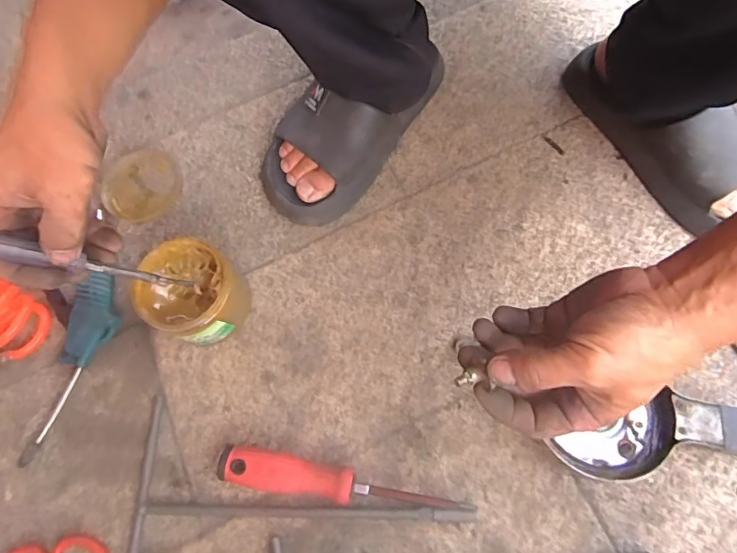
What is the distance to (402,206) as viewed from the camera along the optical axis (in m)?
0.515

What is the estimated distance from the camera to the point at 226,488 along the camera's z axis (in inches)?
17.33

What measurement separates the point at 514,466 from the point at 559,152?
0.315 metres

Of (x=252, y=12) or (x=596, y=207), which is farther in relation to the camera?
(x=596, y=207)

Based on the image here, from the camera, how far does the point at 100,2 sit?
301mm

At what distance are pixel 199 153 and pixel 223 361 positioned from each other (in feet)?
0.780

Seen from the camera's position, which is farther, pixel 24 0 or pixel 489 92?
pixel 24 0

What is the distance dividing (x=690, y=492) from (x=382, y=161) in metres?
0.401

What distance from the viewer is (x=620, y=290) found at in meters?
0.284

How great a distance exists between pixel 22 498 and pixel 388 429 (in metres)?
0.323

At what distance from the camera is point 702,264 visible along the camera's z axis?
26.2 centimetres

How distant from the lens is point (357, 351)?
0.469 metres

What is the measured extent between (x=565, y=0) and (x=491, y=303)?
1.274ft

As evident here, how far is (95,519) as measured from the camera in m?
0.440

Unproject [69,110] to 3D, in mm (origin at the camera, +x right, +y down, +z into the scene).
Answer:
(-180, -101, 295)

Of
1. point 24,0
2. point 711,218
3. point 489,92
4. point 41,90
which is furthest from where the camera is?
point 24,0

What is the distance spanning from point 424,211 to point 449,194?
33 millimetres

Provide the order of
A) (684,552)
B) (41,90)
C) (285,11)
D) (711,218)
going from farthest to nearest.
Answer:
(711,218), (684,552), (41,90), (285,11)

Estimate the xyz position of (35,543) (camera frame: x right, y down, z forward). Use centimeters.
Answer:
(-27.6, 21.8, 43.2)

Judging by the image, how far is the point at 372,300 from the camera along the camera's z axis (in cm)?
48.5

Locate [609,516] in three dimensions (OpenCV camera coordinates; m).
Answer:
(0.195, 0.191, 0.413)

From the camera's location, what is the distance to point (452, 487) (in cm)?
42.6
